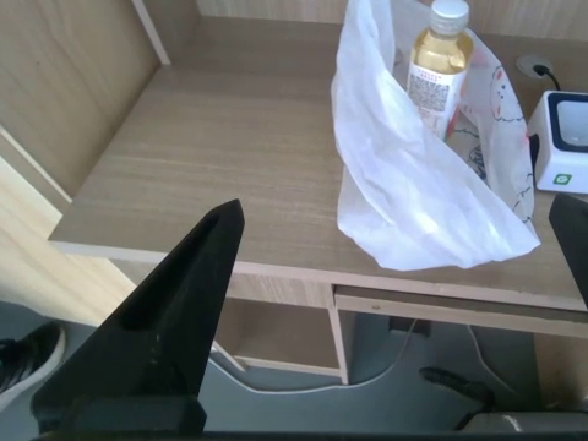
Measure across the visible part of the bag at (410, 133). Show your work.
Real size ≈ 21.8 cm
Opposite edges: (336, 138), (525, 127)
Apparent size = √((525 - 336)² + (138 - 127)²) = 189 px
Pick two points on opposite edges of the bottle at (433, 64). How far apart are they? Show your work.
Real size ≈ 5.9 cm
Opposite edges: (411, 58), (465, 73)
Apparent size = √((465 - 411)² + (73 - 58)²) = 56 px
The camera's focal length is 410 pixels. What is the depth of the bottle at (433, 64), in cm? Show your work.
Distance from the camera = focal length × real size / apparent size = 410 × 5.9 / 56 = 43.2 cm
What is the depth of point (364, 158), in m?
0.41
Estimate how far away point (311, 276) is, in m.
0.44
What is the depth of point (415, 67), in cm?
43.8
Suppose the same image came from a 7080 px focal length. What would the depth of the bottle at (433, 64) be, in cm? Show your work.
Distance from the camera = focal length × real size / apparent size = 7080 × 5.9 / 56 = 745.9 cm
